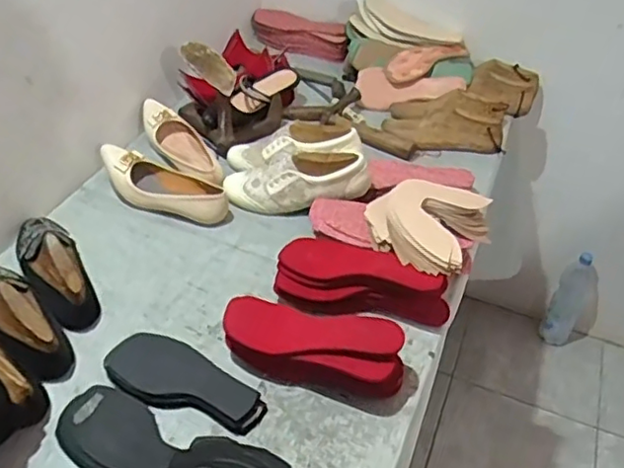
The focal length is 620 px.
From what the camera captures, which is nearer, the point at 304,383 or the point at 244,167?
the point at 304,383

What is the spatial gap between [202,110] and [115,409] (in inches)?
24.48

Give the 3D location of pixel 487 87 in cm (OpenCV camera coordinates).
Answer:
(36.0, -30.1, 124.0)

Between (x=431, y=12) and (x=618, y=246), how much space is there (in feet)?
2.49

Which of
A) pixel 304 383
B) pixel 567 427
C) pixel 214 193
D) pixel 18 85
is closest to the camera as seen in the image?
pixel 304 383

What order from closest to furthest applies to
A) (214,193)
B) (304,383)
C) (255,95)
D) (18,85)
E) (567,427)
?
(304,383) → (18,85) → (214,193) → (255,95) → (567,427)

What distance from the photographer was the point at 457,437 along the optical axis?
4.928 ft

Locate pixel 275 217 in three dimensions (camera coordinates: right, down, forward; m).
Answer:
(-0.060, -0.028, 1.058)

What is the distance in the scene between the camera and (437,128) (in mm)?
1186

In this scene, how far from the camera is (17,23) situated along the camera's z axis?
86.8 cm

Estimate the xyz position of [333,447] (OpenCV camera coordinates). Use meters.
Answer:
(0.027, 0.261, 0.777)

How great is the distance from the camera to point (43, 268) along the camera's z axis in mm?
911

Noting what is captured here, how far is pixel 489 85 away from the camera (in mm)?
1244

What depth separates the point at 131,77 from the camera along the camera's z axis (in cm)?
115.6

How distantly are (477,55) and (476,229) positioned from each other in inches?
30.98

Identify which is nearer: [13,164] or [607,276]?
[13,164]

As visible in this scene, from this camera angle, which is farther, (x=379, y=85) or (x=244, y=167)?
(x=379, y=85)

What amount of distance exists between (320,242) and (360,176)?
0.14 metres

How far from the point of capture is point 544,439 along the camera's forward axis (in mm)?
1521

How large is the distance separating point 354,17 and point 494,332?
96.2cm

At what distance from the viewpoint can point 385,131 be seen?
3.955 feet

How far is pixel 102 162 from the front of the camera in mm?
1118

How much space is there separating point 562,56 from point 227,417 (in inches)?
39.63
